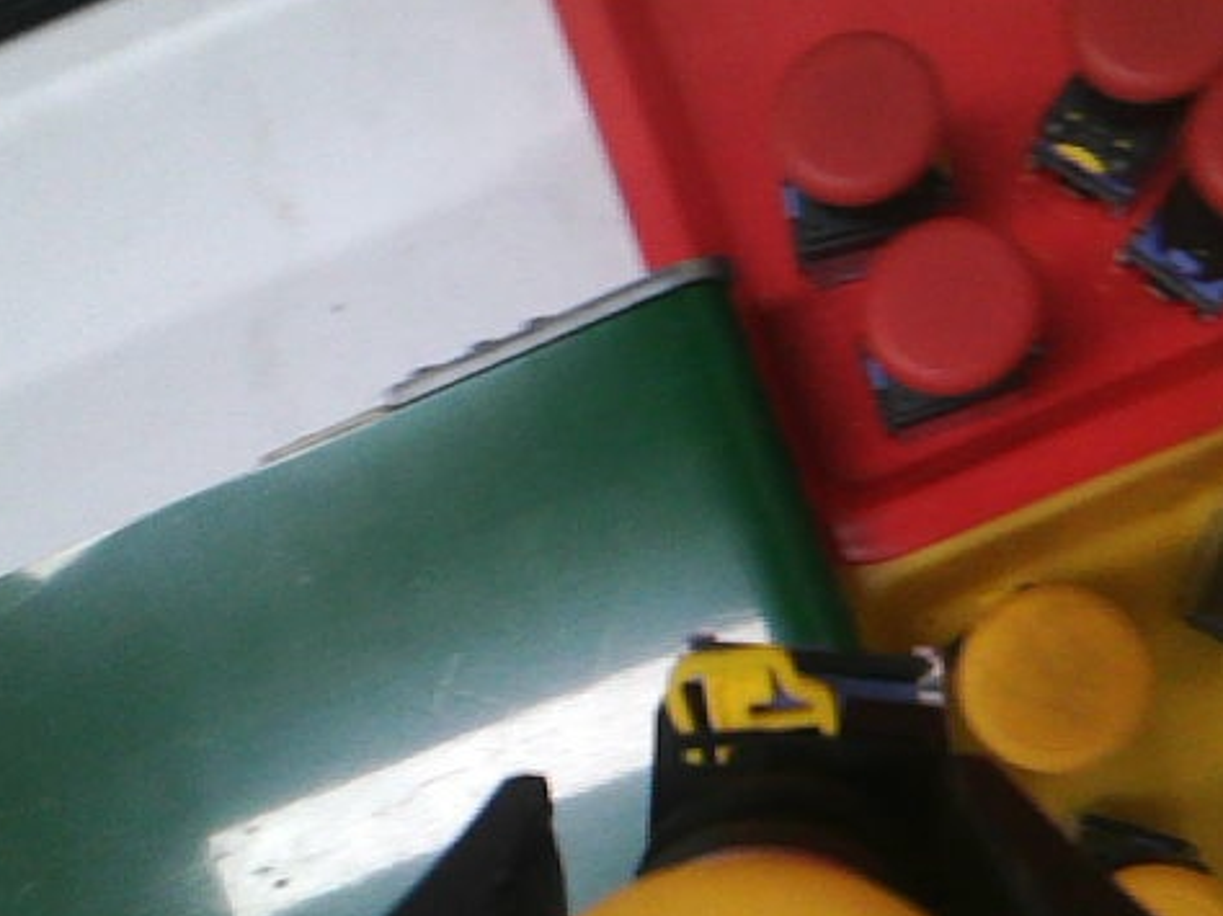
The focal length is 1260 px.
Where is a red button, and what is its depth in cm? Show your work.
Position in the image: (860, 104)
Edges: (844, 34), (872, 202)
Apparent size = √((872 − 844)² + (202 − 34)²) = 170 px
Physical size ≈ 3.6 cm
Depth = focal length × physical size / apparent size = 1260 × 3.6 / 170 = 26.7 cm
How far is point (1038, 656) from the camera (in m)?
0.249
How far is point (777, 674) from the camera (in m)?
0.112
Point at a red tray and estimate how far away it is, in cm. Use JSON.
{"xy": [687, 21], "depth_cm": 35.2}
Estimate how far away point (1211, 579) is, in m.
0.286
